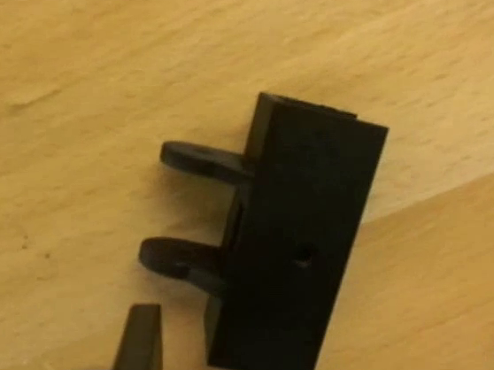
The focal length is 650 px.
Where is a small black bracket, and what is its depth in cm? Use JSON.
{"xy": [301, 175], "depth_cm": 17.2}
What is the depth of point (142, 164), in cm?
20.2
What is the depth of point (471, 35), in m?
0.19
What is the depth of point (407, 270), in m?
0.22
